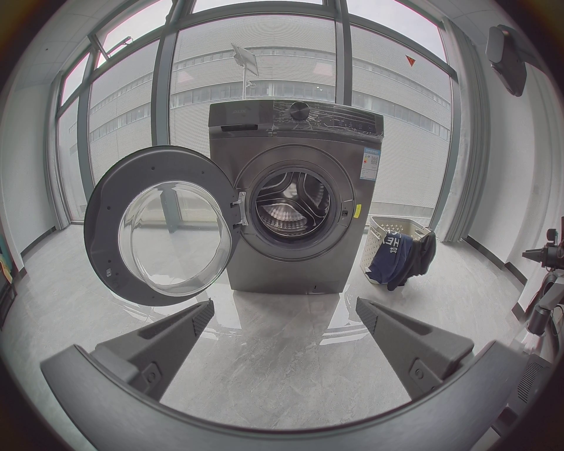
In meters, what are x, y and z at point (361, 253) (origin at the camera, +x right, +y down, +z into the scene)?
(0.599, 0.215, 1.097)

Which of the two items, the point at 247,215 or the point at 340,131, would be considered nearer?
the point at 340,131

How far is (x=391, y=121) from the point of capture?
103.5cm

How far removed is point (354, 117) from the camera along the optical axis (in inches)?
15.71

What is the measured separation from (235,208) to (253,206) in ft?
0.25

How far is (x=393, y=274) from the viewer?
0.66 metres

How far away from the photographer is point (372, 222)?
806 millimetres

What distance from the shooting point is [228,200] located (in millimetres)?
465

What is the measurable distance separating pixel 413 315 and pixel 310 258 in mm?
676

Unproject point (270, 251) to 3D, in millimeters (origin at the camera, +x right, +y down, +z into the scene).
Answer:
(-54, 108, 633)

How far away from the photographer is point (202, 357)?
1.430ft

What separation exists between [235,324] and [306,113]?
33.43 inches

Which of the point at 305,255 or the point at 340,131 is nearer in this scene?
the point at 340,131

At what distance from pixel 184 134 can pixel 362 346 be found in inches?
72.00

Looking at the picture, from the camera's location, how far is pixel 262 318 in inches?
24.86

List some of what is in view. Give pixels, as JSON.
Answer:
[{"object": "machine", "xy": [293, 194]}]

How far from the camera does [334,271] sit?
0.68 m
